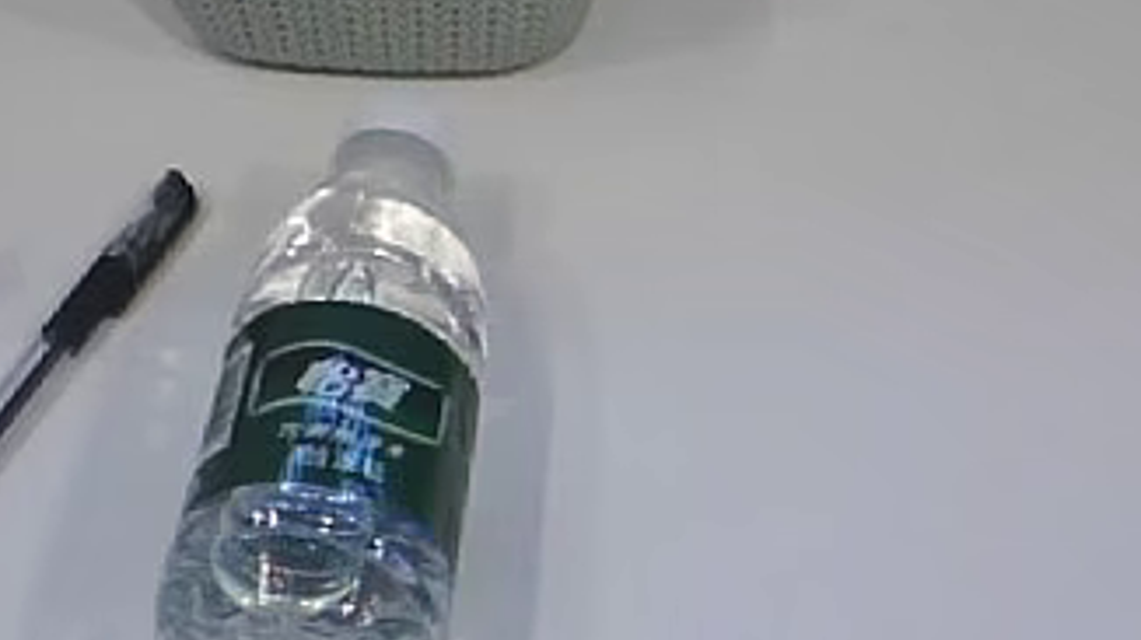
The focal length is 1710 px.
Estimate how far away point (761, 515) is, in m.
0.420
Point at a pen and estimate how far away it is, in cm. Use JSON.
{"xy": [134, 250], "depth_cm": 46.0}
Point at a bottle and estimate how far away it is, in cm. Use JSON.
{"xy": [313, 554], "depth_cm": 34.0}
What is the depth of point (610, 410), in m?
0.441
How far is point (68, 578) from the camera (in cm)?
40.2
